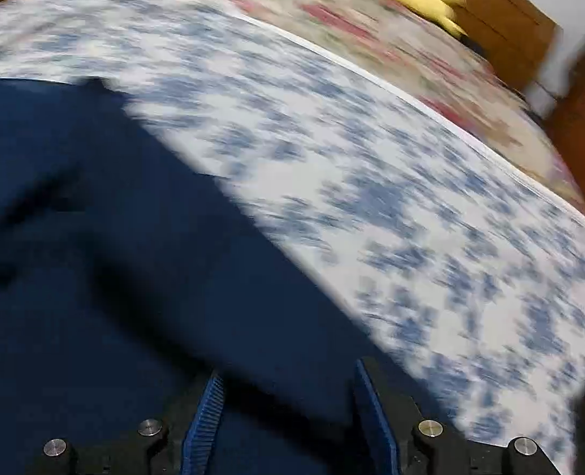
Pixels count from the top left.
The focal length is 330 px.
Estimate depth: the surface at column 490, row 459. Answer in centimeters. about 6.3 centimeters
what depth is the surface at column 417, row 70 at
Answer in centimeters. about 61.3 centimeters
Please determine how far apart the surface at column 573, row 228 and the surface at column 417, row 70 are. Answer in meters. about 0.436 meters
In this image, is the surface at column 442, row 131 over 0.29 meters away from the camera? yes
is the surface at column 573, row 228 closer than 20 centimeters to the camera no
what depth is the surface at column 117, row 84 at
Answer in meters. about 0.245 meters
